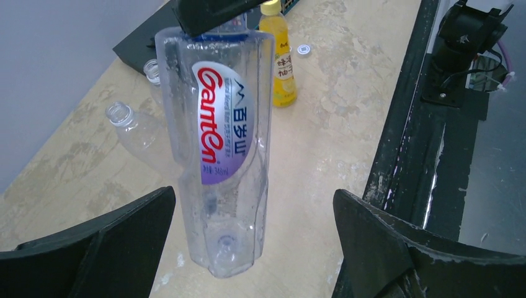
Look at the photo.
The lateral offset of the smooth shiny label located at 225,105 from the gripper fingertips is 1.3 cm to the left.
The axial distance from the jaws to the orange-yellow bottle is 33.7 cm.
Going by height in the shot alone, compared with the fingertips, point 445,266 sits lower.
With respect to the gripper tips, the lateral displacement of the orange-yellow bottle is 1.7 cm to the right.
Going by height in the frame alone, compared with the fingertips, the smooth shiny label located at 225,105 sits higher.
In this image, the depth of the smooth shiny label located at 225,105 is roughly 13.2 cm.
